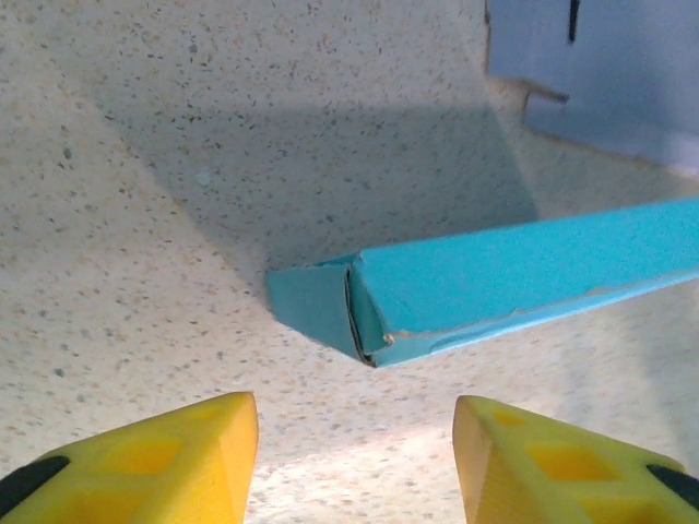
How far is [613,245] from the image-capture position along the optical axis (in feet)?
0.449

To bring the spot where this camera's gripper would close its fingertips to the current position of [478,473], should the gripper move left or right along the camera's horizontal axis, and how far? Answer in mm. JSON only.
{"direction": "right", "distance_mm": 22}

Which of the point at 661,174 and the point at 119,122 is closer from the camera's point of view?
the point at 119,122

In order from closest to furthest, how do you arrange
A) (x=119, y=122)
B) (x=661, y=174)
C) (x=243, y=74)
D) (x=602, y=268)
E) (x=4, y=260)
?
(x=602, y=268) < (x=4, y=260) < (x=119, y=122) < (x=243, y=74) < (x=661, y=174)

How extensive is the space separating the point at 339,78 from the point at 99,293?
0.179 m

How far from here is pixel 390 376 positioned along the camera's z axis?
25.5 cm

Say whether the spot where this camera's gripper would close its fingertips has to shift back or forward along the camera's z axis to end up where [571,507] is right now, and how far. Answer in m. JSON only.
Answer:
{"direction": "back", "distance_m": 0.038}

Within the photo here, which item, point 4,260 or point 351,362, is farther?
point 351,362

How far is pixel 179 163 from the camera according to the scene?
0.223 m

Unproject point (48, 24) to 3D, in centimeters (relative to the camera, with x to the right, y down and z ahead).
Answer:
(-14.7, -11.6, 20.6)

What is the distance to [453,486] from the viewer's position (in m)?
0.265

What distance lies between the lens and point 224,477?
0.239ft

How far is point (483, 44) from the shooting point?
0.295 meters

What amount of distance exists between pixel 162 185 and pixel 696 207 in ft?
0.780

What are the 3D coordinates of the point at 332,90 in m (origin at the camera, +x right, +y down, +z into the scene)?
(-0.010, -0.103, 0.255)

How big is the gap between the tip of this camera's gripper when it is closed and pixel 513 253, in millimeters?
66

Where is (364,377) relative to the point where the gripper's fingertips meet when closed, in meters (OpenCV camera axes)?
(0.007, 0.034, 0.156)

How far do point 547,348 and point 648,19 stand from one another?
0.908 feet

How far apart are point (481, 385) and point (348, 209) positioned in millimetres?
143

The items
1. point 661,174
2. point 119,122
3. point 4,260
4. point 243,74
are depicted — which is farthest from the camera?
point 661,174

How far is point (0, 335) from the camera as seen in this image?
0.192 meters

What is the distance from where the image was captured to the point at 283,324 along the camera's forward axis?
9.22 inches

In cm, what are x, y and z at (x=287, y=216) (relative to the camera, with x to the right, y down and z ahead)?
(-3.5, -2.5, 24.1)

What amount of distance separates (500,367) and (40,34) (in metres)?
0.319

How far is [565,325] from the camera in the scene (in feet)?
0.995

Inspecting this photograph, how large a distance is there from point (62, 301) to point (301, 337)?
0.390 feet

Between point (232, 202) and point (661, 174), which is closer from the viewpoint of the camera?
point (232, 202)
